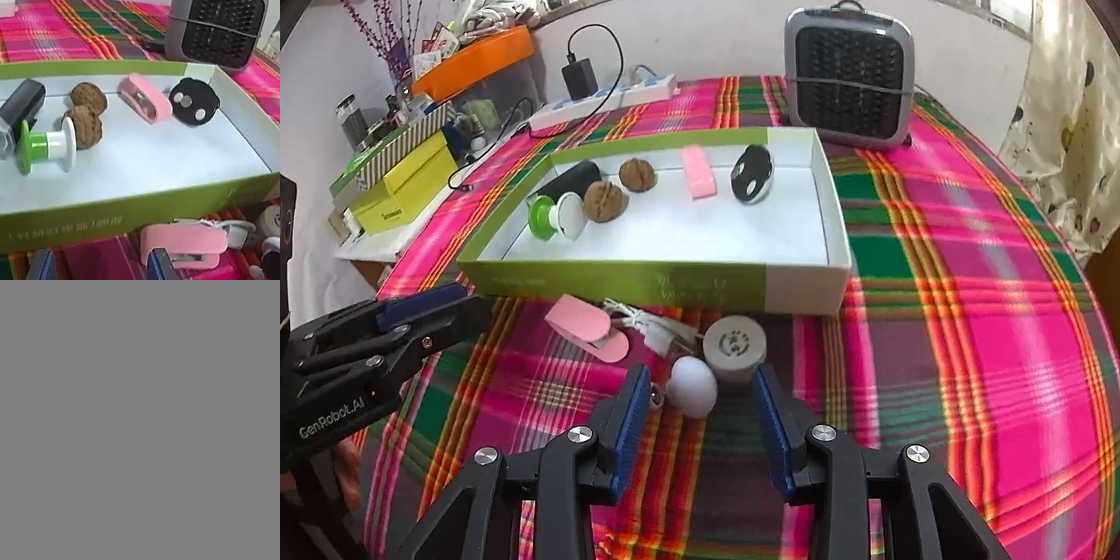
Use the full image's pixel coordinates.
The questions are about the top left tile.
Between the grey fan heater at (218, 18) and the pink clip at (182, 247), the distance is 0.274 m.
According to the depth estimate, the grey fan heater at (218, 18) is 0.300 m from the camera.
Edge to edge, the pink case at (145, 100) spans 0.027 m.
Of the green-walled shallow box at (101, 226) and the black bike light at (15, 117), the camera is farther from the black bike light.
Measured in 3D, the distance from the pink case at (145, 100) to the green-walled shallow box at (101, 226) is 0.135 m.
